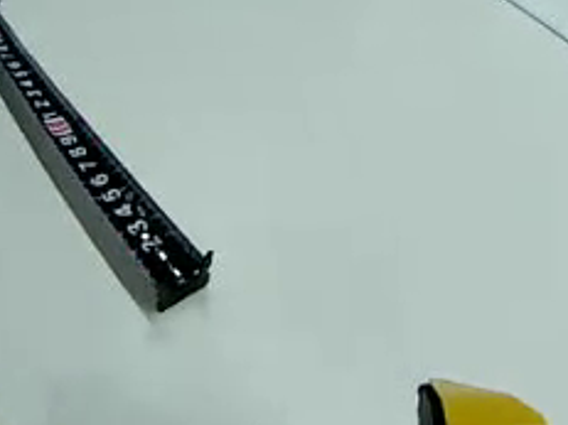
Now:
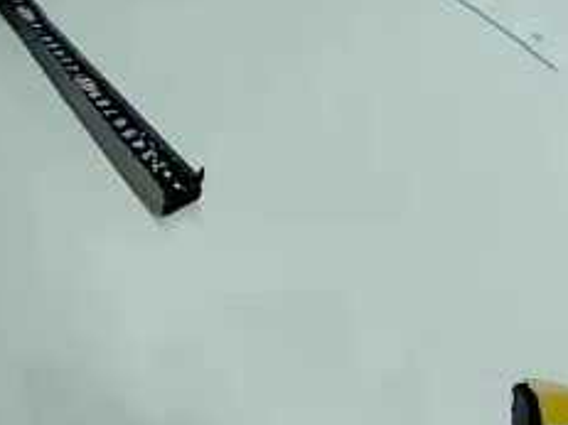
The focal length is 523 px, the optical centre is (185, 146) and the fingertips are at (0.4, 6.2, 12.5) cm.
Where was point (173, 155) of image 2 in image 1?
[170, 228]
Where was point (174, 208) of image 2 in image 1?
[171, 303]
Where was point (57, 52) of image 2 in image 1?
[25, 83]
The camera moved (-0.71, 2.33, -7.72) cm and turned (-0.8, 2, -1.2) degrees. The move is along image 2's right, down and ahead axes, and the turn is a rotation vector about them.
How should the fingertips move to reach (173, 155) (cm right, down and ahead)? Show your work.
Same point in image 1: (170, 228)
Lens distortion: small
Corrected for the turn = (170, 228) rotated by (0.8, -2, 1.2) degrees = (150, 220)
Parallax in y = 220 - 155 = 65 px
Pixels from centre = 220 - 146 = 74 px
Depth = (focal length × move down - pixels from centre × move ahead) / parallax = (523 × 2.33 - 74 × (-7.72)) / 65 = (1218.59 - (-571.28)) / 65 = 1789.87 / 65 = 27.5 cm
Right of the camera = (x - centre x) × depth / focal length = (173 - 185) × 27.5 / 523 = -0.6 cm
Down from the camera = (y - centre y) × depth / focal length = (155 - 146) × 27.5 / 523 = 0.5 cm
Offset = (right, down, depth) - fingertips = (-0.6, 0.5, 27.5) - (0.4, 6.2, 12.5) = (-1.0, -5.7, 15.0) cm
Between the fingers? no
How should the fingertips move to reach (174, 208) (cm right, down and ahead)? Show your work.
Same point in image 1: (171, 303)
Lens distortion: small
Corrected for the turn = (171, 303) rotated by (0.8, -2, 1.2) degrees = (150, 295)
Parallax in y = 295 - 208 = 87 px
Pixels from centre = 295 - 146 = 149 px
Depth = (focal length × move down - pixels from centre × move ahead) / parallax = (523 × 2.33 - 149 × (-7.72)) / 87 = (1218.59 - (-1150.28)) / 87 = 2368.87 / 87 = 27.2 cm
Right of the camera = (x - centre x) × depth / focal length = (174 - 185) × 27.2 / 523 = -0.6 cm
Down from the camera = (y - centre y) × depth / focal length = (208 - 146) × 27.2 / 523 = 3.2 cm
Offset = (right, down, depth) - fingertips = (-0.6, 3.2, 27.2) - (0.4, 6.2, 12.5) = (-1.0, -3.0, 14.7) cm
Between the fingers? no
